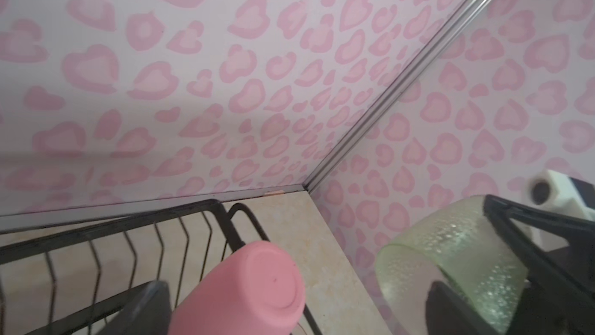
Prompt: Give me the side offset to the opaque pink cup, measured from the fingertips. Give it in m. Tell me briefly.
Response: 0.035 m left, more or less.

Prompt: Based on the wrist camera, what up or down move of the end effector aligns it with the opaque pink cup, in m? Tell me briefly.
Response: Estimate: 0.089 m down.

